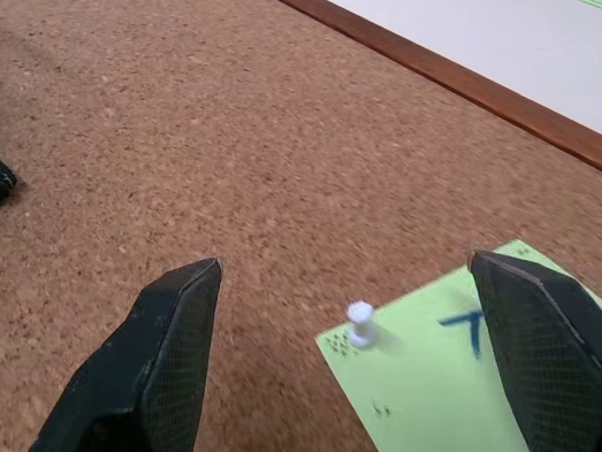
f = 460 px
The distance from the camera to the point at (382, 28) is 22.9 cm.
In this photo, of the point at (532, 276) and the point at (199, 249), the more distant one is the point at (199, 249).
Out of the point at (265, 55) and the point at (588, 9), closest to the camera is the point at (265, 55).
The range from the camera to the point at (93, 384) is 6.3 cm.
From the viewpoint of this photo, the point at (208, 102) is 18.8 cm away.
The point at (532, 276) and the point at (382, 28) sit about 18.2 cm from each other.
